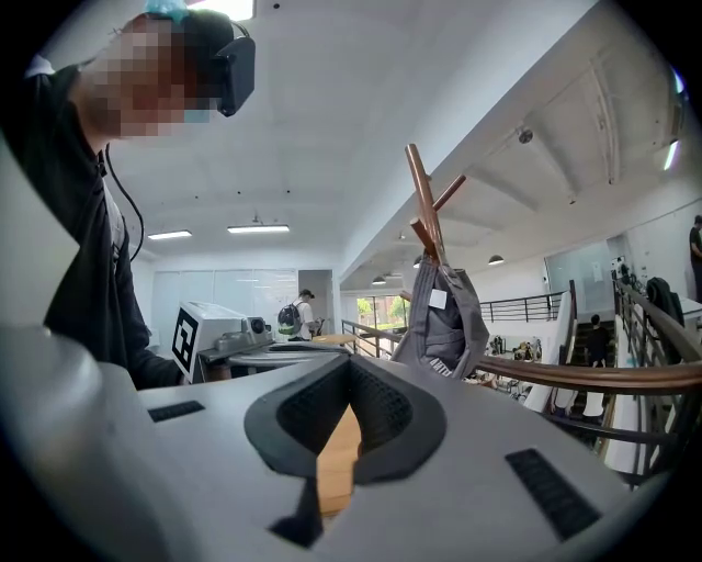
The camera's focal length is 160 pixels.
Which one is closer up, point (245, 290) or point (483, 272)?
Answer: Point (245, 290).
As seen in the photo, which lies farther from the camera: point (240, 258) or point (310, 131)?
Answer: Point (240, 258).
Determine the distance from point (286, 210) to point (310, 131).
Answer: About 1.97 m.
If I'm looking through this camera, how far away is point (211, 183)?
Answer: About 2.40 m.
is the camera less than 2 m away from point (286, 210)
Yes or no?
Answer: No.
